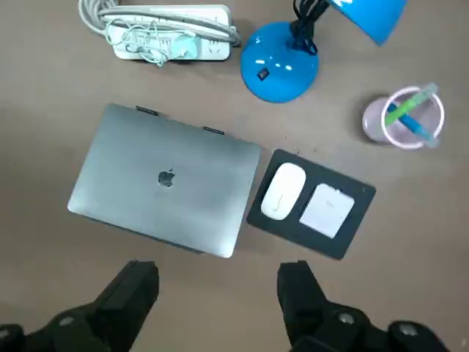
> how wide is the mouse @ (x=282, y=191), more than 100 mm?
No
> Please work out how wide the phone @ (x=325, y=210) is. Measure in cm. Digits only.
7.5
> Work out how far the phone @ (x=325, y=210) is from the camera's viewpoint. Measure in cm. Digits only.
53.6
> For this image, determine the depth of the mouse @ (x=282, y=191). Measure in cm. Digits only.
53.0
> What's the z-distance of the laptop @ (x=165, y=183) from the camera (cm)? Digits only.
51.1
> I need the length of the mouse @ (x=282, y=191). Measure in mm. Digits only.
114
